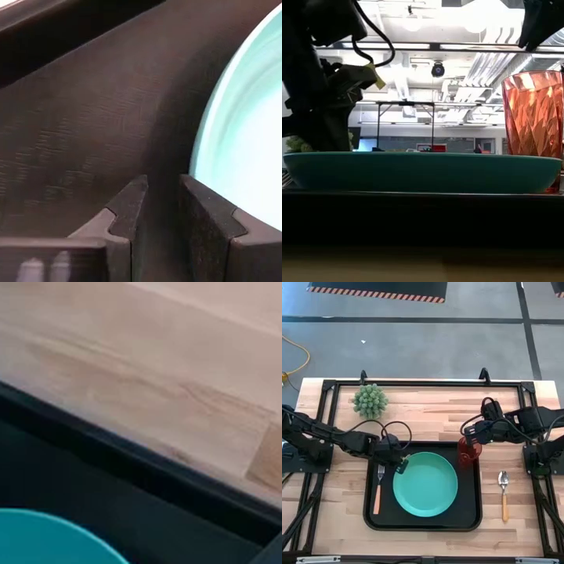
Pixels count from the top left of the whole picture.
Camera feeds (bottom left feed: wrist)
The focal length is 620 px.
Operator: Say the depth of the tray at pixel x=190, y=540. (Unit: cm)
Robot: That's 36.5 cm.
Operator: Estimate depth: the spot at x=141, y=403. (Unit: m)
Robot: Maybe 0.412 m.
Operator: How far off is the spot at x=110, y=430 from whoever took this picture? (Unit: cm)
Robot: Roughly 41.4 cm from the viewpoint.
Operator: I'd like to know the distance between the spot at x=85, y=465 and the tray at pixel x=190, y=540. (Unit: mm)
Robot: ~87 mm
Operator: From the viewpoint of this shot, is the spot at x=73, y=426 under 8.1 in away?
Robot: no
